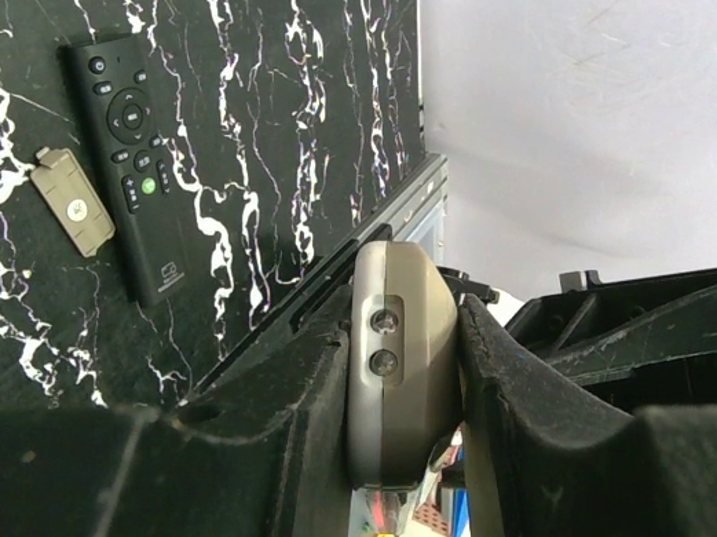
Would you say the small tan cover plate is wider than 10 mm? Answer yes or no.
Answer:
Yes.
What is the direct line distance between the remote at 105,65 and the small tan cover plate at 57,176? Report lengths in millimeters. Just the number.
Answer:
60
